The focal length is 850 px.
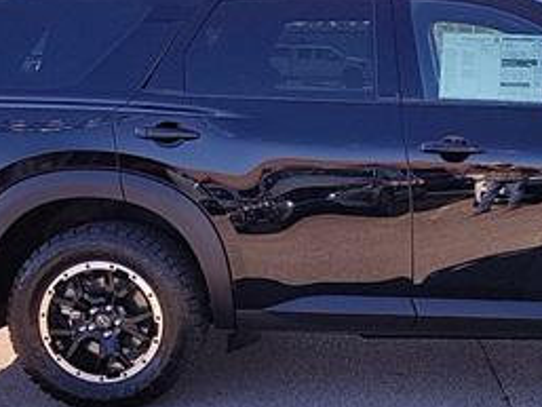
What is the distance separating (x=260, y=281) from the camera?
3743 mm

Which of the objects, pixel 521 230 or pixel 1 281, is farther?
pixel 1 281

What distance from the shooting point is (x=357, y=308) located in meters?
3.66

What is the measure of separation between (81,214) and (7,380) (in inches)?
38.6

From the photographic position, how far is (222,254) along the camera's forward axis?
3735 mm

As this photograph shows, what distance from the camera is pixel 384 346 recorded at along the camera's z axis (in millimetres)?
4572

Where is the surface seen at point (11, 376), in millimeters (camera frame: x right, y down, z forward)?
(-1241, 847, 4490)

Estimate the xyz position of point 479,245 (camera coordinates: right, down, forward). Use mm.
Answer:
(874, 178, 3469)

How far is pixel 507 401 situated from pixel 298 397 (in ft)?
3.16

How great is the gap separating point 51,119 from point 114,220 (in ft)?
1.68

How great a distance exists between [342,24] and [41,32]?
1.36 meters

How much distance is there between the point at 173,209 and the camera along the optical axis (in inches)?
147

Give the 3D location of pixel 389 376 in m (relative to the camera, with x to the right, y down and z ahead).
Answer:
(0.58, 0.85, 4.15)

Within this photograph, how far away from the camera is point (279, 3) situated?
3.81 metres

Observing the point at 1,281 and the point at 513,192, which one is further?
the point at 1,281

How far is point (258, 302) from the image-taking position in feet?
12.4

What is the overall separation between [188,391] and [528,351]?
1.74 meters

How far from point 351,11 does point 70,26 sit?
1261 millimetres

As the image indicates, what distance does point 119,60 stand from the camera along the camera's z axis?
3.90 metres

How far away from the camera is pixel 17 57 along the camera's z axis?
4033mm
